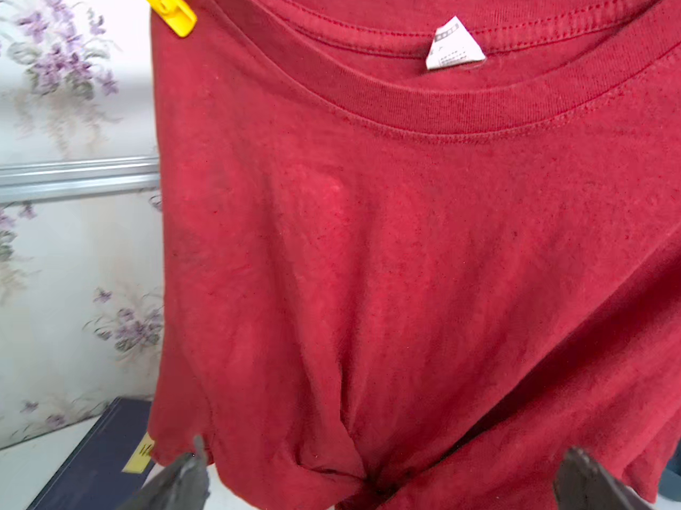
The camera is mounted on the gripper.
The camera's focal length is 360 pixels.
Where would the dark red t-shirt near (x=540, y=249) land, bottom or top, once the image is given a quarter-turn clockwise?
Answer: bottom
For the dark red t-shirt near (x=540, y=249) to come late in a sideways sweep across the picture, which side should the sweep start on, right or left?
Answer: left
